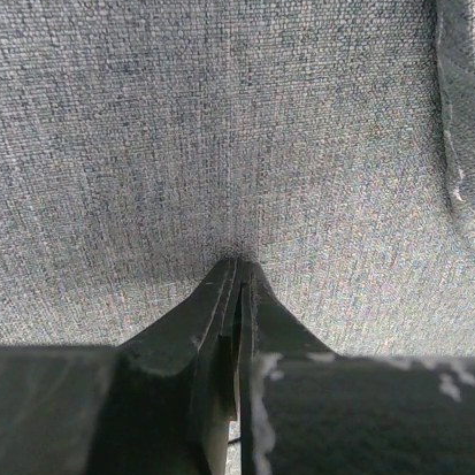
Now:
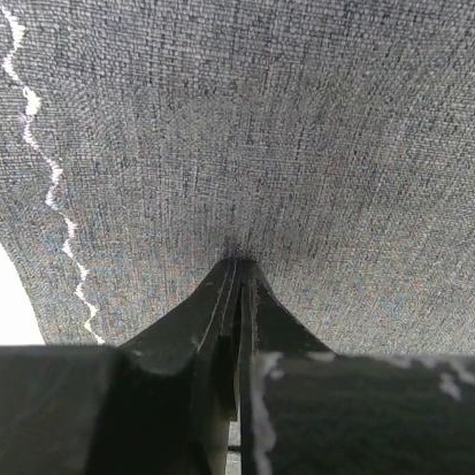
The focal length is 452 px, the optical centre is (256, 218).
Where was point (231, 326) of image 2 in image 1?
on the gripper
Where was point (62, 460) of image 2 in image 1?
on the gripper
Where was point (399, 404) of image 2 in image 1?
on the gripper
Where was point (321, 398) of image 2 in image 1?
on the gripper
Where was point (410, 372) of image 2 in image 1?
on the gripper
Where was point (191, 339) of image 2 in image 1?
on the gripper
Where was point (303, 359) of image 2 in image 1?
on the gripper
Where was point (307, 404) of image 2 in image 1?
on the gripper
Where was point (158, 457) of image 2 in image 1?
on the gripper
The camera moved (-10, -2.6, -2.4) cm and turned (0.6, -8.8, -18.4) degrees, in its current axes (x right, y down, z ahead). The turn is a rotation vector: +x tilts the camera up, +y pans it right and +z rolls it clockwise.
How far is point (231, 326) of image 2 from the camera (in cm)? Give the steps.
In image 1: it moves with the camera, so can't triangulate
Estimated depth ≈ 10.0 cm
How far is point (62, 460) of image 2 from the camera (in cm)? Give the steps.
In image 1: it moves with the camera, so can't triangulate
Estimated depth ≈ 2.9 cm
